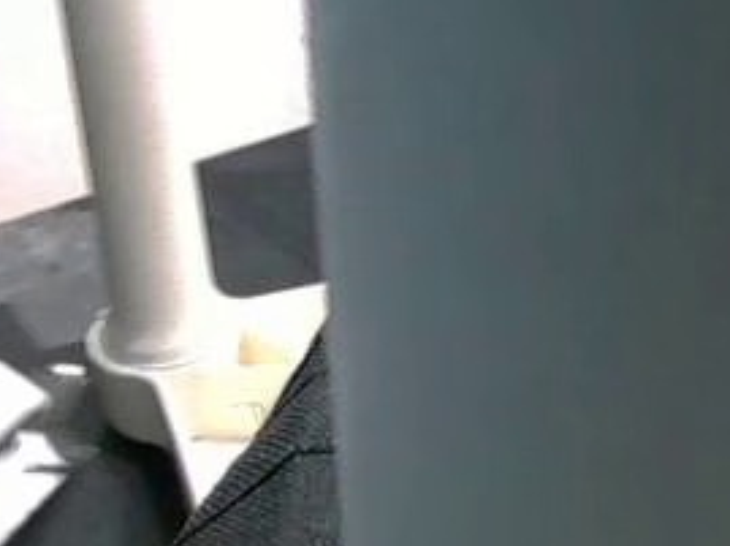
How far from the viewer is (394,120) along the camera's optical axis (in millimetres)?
48

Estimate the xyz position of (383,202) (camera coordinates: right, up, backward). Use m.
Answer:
(0.001, 0.003, -0.050)

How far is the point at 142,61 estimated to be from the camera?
391 mm

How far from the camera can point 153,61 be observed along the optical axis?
0.394 meters

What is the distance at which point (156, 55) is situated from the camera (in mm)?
395

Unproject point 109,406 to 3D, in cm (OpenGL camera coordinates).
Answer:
(-9.1, -4.8, -42.1)

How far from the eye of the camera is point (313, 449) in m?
0.075

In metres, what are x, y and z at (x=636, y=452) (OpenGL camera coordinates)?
(0.012, -0.008, -0.050)

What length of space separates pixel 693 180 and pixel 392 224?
0.014m

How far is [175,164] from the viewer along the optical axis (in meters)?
0.412

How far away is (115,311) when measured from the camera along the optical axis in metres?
0.422

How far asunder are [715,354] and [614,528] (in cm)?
1.1

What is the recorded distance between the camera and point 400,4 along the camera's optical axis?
0.045 meters

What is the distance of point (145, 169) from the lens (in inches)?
16.00
